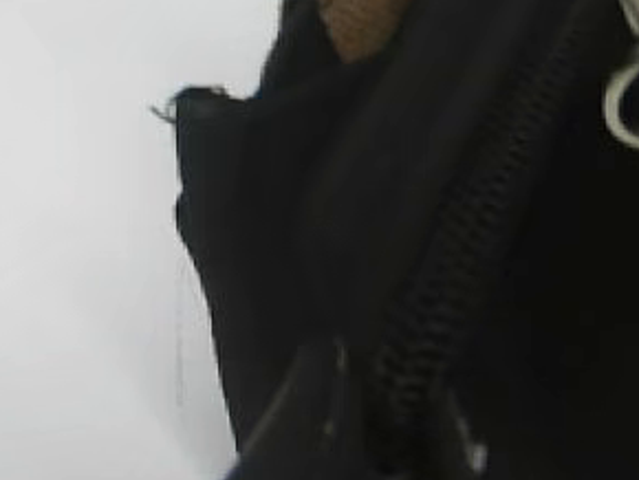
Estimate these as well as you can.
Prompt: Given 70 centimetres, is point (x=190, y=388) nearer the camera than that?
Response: yes

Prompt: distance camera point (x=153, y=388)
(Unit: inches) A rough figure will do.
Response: 13

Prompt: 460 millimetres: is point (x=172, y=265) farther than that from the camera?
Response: no

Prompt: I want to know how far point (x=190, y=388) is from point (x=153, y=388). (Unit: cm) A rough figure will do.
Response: 1

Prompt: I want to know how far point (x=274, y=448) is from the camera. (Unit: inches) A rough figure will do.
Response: 4

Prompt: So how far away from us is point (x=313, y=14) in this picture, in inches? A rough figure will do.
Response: 7

